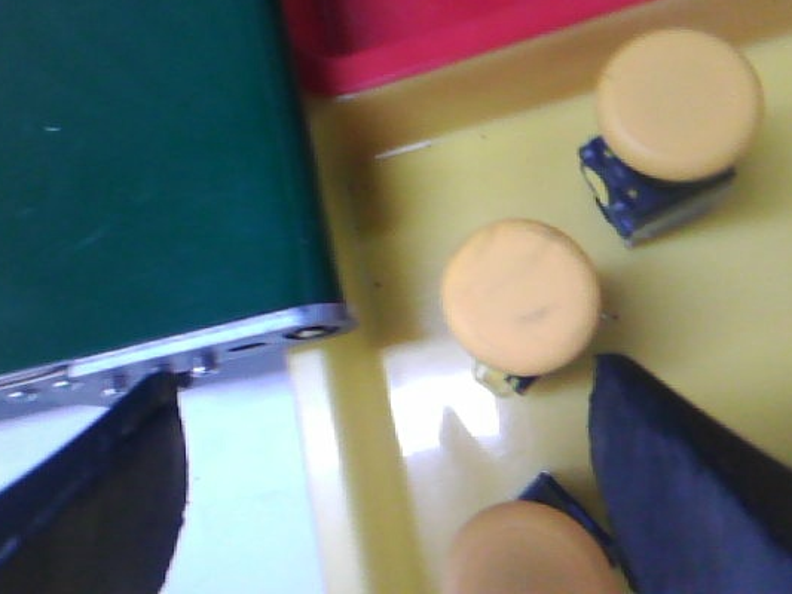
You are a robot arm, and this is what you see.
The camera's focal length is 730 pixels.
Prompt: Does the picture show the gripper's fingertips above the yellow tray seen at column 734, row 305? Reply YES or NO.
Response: NO

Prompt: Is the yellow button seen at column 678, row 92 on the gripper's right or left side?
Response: right

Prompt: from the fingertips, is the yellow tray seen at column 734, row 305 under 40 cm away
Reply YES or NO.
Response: YES

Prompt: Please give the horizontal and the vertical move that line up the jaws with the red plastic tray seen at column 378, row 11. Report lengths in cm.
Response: 0.5 to the left, 4.7 up

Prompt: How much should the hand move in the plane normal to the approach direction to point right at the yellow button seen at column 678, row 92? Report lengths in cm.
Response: 7.1 to the right, 3.7 up

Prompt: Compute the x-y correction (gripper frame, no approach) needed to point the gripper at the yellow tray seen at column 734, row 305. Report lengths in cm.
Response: 11.1 to the right, 3.8 down

